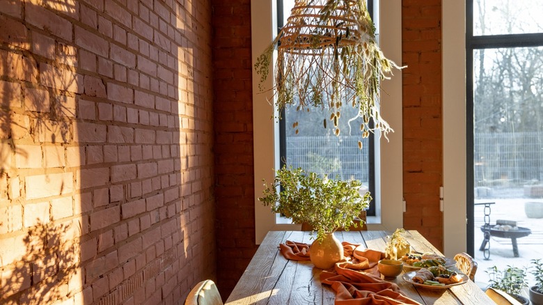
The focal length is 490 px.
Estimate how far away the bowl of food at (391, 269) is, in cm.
209.6
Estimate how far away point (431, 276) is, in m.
1.99
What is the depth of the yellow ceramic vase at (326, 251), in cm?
230.9
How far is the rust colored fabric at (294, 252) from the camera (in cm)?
259.2
